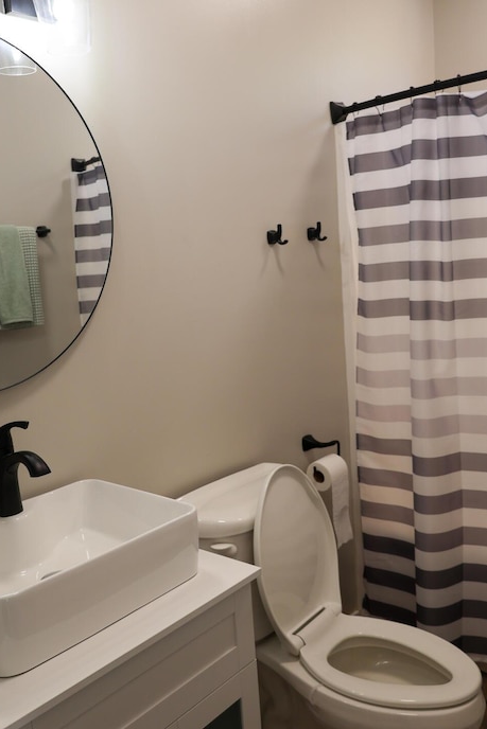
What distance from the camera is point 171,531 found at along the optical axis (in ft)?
4.72

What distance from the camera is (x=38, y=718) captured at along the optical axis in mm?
1147

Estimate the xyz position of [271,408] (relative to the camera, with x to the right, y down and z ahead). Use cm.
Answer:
(9, 14, 229)

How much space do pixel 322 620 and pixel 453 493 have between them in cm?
70

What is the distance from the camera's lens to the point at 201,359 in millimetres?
2039

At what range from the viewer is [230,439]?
215 centimetres

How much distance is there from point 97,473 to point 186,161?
0.90m

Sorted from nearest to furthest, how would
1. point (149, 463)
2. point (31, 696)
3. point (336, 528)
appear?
point (31, 696) → point (149, 463) → point (336, 528)

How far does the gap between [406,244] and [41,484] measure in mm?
1426

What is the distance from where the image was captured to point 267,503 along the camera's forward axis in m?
1.86

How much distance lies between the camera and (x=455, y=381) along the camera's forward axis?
232 cm

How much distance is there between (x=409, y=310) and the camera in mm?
2369

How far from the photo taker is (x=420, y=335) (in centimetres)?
230

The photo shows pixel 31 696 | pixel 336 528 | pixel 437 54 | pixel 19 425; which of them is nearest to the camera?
pixel 31 696

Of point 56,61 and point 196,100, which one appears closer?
point 56,61

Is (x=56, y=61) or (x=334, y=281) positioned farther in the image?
(x=334, y=281)

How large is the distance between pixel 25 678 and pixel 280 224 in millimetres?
1567

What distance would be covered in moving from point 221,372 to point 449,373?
781 mm

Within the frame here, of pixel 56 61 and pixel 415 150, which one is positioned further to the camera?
pixel 415 150

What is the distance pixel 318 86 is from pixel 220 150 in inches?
23.7

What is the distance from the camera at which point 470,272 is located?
222cm

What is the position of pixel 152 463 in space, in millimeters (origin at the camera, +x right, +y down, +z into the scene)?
(-251, 270, 1903)

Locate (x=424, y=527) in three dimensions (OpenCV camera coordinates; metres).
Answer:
(0.61, 0.54, 2.37)
